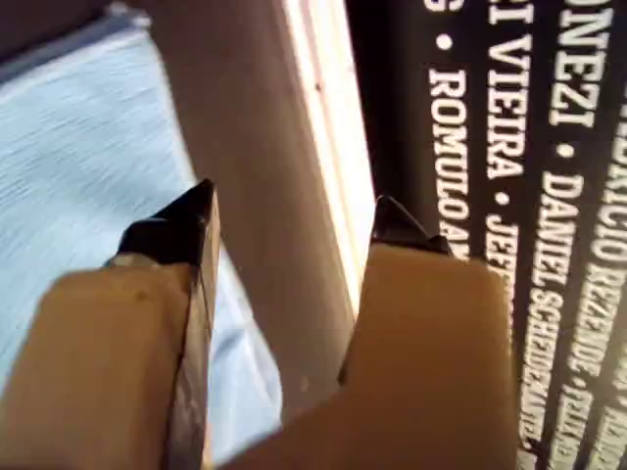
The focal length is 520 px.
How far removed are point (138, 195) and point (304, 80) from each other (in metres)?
0.159

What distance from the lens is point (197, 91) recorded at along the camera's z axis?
0.283 meters

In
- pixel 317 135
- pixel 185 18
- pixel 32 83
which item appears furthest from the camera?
pixel 317 135

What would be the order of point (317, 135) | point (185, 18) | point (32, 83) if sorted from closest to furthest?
point (32, 83), point (185, 18), point (317, 135)

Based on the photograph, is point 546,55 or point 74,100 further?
point 546,55

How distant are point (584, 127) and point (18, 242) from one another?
1.193 ft

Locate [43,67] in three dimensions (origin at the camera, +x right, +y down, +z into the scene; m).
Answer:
(-0.092, -0.066, 0.191)

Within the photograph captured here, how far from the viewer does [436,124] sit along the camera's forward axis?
419mm

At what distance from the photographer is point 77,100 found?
0.660 feet

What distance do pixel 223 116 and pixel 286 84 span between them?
0.056 meters

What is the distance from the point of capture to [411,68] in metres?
0.394

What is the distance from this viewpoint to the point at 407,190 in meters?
0.483

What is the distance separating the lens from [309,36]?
32.7cm

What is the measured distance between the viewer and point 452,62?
375mm

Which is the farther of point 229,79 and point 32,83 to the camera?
point 229,79

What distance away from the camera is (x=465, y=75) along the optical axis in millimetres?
378

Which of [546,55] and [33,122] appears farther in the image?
[546,55]

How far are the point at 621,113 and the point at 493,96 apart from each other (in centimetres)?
8.4

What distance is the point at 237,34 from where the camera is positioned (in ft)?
0.968

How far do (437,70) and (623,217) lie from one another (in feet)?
0.606

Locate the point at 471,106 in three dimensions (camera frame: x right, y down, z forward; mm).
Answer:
(139, -105, 393)

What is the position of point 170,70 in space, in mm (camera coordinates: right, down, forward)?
(-61, -89, 264)

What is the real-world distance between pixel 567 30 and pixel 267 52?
19.0cm
